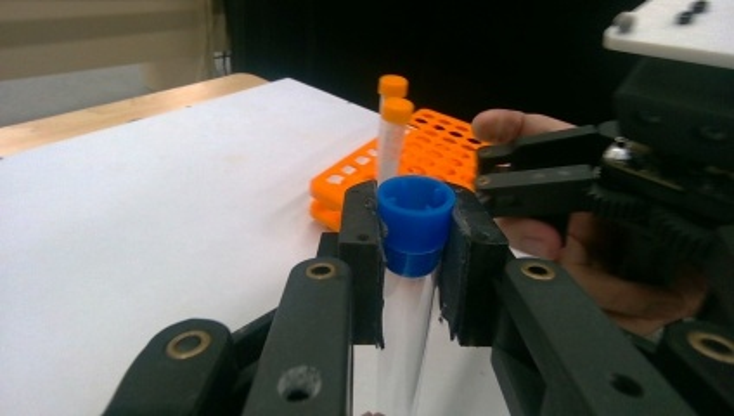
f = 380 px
point [153, 312] depth value = 24.3 cm
point [312, 269] range from camera = 7.4 cm
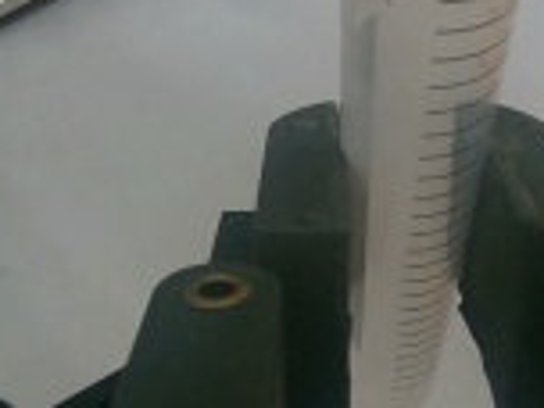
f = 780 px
point [413, 309] depth value = 9.6 cm
the orange-capped tube located at [442, 109] range from camera = 7.4 cm
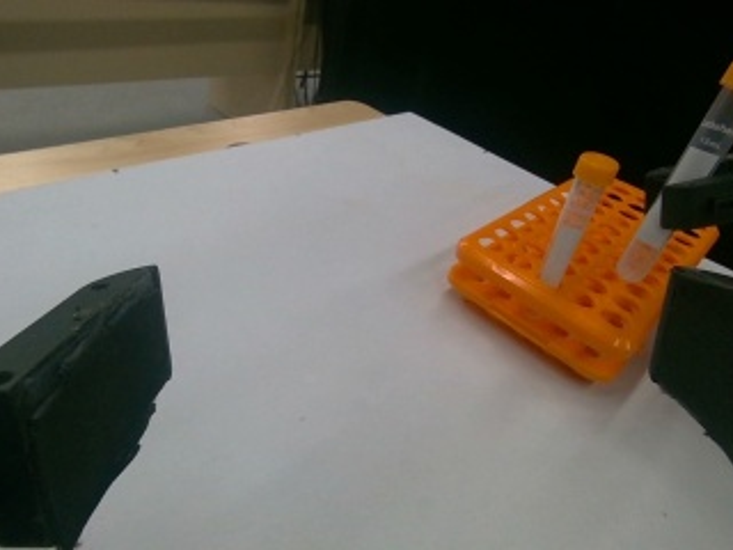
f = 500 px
the held tube located at [699, 147] depth value = 23.8 cm
point [473, 333] range from camera = 33.8 cm
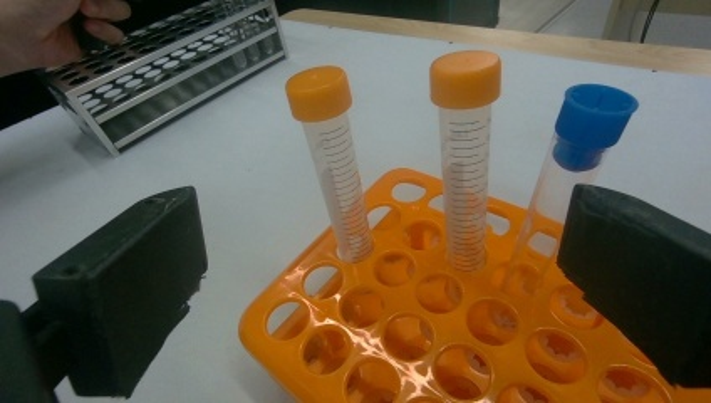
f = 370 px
the blue-capped tube located at [584, 143] depth value = 9.2 cm
point [299, 54] range from camera = 48.1 cm
